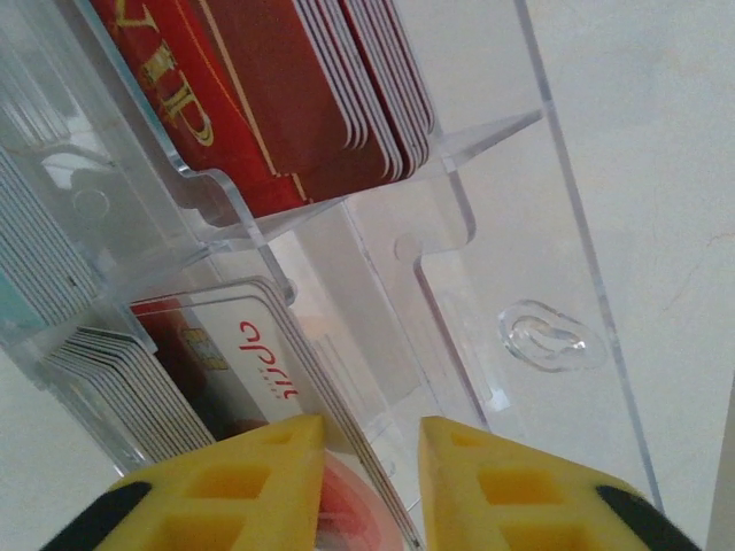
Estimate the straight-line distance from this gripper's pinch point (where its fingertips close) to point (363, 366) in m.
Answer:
0.08

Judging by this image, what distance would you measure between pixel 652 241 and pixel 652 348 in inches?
2.64

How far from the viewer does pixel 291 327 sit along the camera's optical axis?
0.276 feet

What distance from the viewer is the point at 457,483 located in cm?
6.5

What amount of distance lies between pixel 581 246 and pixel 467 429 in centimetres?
18.2

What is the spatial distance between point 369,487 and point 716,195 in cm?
32.3

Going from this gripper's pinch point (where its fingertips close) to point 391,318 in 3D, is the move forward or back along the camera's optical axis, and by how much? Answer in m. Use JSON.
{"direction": "forward", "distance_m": 0.085}

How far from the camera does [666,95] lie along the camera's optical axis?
255 millimetres

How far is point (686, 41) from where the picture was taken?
259 mm

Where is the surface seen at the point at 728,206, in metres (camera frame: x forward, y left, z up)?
(0.305, -0.248, 0.047)

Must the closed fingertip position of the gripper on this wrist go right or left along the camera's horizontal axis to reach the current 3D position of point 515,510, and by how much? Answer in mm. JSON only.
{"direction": "right", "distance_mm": 18}

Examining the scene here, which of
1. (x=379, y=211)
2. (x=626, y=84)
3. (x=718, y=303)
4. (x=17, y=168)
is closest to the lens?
(x=17, y=168)

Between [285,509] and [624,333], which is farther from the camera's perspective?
[624,333]

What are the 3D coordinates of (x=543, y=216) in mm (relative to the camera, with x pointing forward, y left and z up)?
(216, -86, 28)

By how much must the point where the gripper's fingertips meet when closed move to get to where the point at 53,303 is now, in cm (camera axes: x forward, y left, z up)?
(1.9, 8.0, 2.7)

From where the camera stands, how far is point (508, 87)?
7.68 inches

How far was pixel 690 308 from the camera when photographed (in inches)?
11.59

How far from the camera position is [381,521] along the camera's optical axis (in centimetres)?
9.3

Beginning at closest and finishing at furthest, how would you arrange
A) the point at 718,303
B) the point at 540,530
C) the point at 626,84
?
1. the point at 540,530
2. the point at 626,84
3. the point at 718,303

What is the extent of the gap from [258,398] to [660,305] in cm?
27.3

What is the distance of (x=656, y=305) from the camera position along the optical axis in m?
0.27

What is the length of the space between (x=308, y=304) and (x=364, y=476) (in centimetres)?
7.9

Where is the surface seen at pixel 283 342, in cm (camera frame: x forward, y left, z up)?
(8.4, 1.5, -1.2)

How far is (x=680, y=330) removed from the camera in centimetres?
29.1

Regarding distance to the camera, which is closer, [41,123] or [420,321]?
[41,123]

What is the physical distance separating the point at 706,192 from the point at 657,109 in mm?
78

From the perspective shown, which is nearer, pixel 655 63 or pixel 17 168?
pixel 17 168
